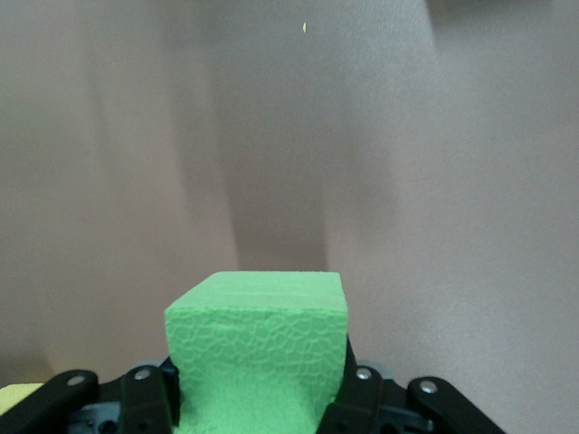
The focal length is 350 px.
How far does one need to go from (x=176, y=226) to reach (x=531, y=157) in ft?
0.790

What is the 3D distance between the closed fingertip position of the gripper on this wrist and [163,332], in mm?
146

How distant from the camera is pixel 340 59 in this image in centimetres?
22.9

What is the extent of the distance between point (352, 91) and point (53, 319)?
307 mm

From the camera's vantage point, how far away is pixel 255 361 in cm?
11.1

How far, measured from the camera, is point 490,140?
21.1 cm

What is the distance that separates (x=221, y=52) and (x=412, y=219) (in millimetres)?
176

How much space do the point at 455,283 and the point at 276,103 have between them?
0.168 metres

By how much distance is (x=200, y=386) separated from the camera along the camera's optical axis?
115 millimetres

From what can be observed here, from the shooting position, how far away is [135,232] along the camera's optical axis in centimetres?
27.5

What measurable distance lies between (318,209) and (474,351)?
0.135 metres

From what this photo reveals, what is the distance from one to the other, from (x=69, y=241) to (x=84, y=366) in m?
0.107

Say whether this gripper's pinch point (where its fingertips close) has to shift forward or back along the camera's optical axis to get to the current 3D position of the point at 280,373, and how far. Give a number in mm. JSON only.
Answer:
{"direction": "back", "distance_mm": 54}

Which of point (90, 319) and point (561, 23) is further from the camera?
point (90, 319)

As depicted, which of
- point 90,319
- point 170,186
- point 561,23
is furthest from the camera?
point 90,319

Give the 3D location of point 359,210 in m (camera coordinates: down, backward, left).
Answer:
(-0.007, -0.233, -0.044)

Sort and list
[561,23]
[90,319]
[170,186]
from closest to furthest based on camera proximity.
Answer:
[561,23]
[170,186]
[90,319]

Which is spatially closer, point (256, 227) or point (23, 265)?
point (256, 227)

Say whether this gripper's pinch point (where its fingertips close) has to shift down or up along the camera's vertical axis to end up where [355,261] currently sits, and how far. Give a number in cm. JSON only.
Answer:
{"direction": "up", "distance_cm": 3.5}

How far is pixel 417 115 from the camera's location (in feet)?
0.722

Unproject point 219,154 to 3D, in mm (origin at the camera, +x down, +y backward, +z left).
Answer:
(-48, -254, 53)

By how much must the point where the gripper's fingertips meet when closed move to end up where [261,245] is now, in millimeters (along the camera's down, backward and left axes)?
(-45, -86, 12)

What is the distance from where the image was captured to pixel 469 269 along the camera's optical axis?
0.718 feet

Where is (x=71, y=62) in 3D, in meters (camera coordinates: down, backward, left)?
(-0.127, -0.279, 0.178)

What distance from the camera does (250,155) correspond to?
24.8 centimetres

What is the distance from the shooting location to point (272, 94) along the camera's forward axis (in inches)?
9.51

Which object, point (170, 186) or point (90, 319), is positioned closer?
point (170, 186)
